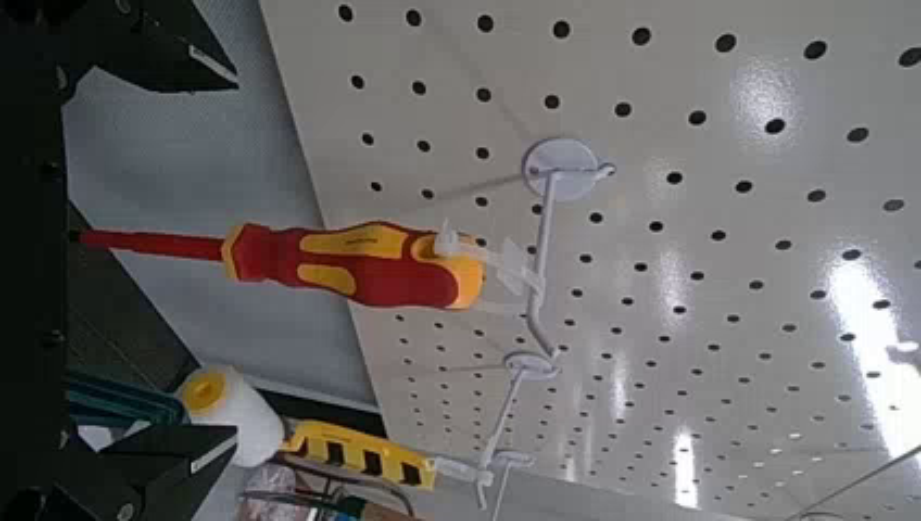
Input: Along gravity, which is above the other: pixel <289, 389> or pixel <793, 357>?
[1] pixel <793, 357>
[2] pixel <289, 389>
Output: 1
